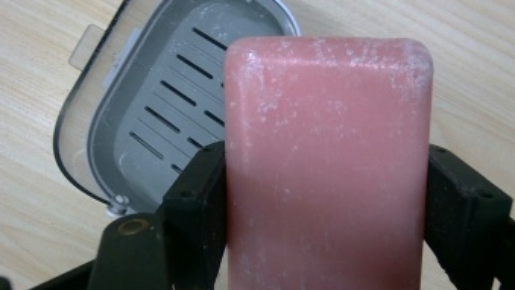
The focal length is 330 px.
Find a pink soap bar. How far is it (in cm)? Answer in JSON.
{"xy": [327, 99], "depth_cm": 7.5}
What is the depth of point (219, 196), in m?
0.079
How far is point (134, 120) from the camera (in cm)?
17.9
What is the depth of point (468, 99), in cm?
20.4
